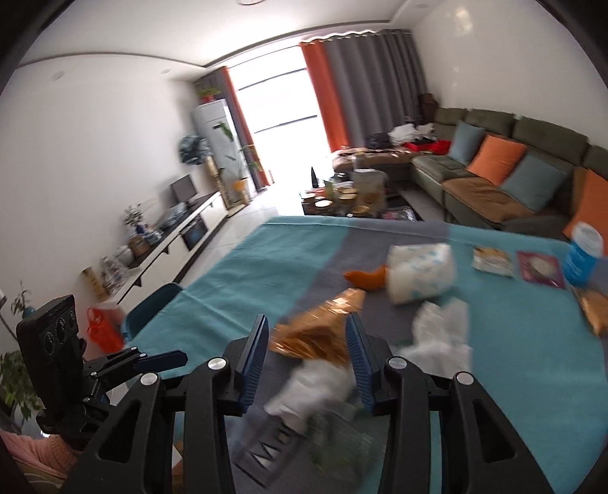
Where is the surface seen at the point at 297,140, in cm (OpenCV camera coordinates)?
(-14.9, -204.7, 350.0)

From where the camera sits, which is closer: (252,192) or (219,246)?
(219,246)

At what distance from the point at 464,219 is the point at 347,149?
226.0 centimetres

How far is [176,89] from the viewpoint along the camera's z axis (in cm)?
230.1

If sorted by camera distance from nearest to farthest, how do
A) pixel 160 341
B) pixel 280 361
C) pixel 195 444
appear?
1. pixel 195 444
2. pixel 280 361
3. pixel 160 341

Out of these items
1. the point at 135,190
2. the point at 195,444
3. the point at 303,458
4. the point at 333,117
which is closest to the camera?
the point at 195,444

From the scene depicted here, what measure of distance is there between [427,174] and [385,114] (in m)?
1.913

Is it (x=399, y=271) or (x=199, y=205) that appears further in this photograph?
(x=199, y=205)

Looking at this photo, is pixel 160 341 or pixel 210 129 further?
pixel 210 129

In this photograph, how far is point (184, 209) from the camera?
91.90 inches

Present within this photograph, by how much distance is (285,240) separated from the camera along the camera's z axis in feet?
1.374

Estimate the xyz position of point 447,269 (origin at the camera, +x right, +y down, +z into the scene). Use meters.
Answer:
(0.147, 0.006, 0.212)

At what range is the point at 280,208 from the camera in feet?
9.022

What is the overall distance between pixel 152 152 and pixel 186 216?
92.2 centimetres

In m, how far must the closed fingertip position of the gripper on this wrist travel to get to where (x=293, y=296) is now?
0.170

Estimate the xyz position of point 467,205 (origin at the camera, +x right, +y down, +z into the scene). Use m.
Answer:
(0.981, -0.355, 1.150)

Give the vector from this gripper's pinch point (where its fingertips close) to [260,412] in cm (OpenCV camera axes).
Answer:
(-4.3, 10.0, 5.0)

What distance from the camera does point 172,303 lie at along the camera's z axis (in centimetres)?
35.4

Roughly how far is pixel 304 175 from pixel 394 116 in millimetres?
1783

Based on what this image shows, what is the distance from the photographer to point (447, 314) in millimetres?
195

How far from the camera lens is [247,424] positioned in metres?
0.171

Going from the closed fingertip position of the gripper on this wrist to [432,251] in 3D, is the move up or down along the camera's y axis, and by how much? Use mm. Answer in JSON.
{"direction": "up", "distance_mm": 51}

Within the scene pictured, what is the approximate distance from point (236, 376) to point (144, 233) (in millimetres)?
2232

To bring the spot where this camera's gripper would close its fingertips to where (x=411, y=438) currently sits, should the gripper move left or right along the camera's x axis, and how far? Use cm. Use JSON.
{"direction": "right", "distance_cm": 2.5}

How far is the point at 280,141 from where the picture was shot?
3530 millimetres

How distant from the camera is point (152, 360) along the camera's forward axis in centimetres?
15.7

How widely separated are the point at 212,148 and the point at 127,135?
1440 millimetres
